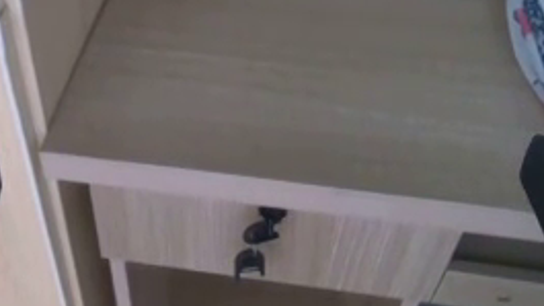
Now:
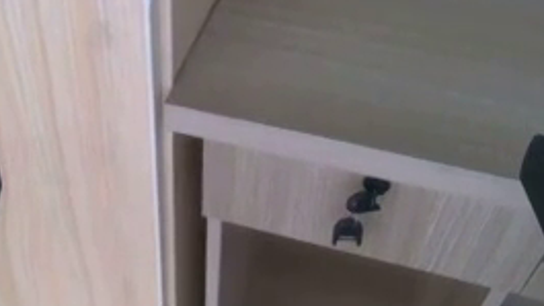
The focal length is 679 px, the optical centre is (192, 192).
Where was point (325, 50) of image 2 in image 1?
[208, 74]
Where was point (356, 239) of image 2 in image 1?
[259, 268]
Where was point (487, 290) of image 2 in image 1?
[399, 301]
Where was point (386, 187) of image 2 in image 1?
[283, 215]
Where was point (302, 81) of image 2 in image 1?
[186, 111]
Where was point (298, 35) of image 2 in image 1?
[180, 61]
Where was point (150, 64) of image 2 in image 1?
[17, 113]
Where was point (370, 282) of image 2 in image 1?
[296, 287]
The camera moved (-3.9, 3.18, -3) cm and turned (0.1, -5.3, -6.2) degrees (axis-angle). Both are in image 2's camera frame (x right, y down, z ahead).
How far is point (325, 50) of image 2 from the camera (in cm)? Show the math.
Match in image 1: (208, 74)
Lens distortion: small
Without the rotation = (208, 74) rotated by (-0.1, 5.3, 6.2) degrees = (284, 80)
Shift in x = 284 - 325 = -41 px
Pixels from centre = 284 - 192 = 92 px
Depth = (focal length · move right - pixels from centre · move ahead) / shift = (679 · (-3.9) - 92 · (-3)) / (-41) = (-2648.1 - (-276)) / (-41) = -2372.1 / (-41) = 57.9 cm
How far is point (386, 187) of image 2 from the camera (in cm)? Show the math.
Match in image 1: (283, 215)
Lens distortion: small
Without the rotation = (283, 215) rotated by (-0.1, 5.3, 6.2) degrees = (345, 230)
Shift in y = 230 - 187 = 43 px
Pixels from centre = 230 - 192 = 38 px
Depth = (focal length · move down - pixels from centre · move ahead) / shift = (679 · 3.18 - 38 · (-3)) / 43 = (2159.22 - (-114)) / 43 = 2273.22 / 43 = 52.9 cm
